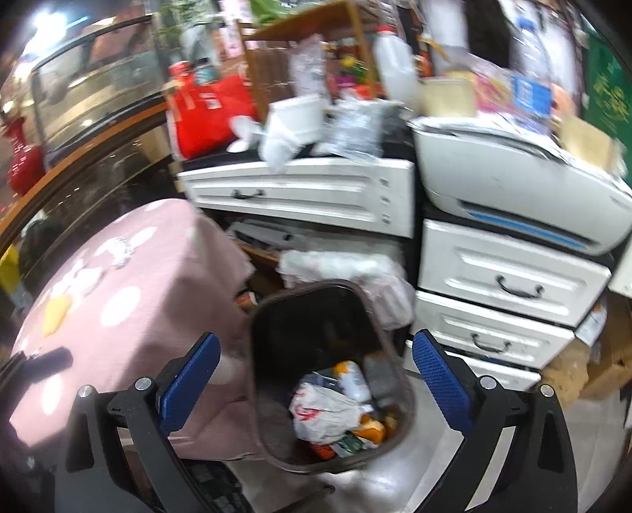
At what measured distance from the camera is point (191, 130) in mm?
598

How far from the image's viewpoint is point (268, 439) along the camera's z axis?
0.267 metres

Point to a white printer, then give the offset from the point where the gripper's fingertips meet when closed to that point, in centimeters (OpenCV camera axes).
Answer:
(514, 186), offset (26.5, -14.4, 10.6)

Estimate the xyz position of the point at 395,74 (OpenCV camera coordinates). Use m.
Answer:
(0.162, -0.394, 0.367)

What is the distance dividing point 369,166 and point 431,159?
11.0 cm

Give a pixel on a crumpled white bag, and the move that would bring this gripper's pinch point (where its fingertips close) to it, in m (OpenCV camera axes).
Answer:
[320,410], offset (0.005, 0.245, 0.279)

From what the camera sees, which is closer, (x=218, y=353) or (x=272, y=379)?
(x=218, y=353)

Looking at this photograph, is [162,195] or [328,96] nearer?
[328,96]

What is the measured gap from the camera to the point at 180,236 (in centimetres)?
32.3

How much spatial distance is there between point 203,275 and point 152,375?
5.90 inches

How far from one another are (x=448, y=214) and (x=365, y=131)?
7.84 inches

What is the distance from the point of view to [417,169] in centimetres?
35.5

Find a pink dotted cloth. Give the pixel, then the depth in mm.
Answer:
[150,300], 222 mm

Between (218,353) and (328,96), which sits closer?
(218,353)

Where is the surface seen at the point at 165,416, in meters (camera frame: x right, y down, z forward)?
(-0.049, 0.049, 0.056)

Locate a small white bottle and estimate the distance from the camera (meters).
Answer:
(352, 381), 0.512 meters

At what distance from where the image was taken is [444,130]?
0.851 ft

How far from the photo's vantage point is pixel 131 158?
4.048 feet

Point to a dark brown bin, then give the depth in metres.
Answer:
(273,304), 0.420 metres

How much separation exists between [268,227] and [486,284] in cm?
69.1

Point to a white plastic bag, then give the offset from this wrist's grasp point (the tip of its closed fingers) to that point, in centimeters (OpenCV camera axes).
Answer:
(340, 264), offset (5.1, -3.7, 42.2)

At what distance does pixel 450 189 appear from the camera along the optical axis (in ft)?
1.027

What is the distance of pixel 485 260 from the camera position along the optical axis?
372 millimetres
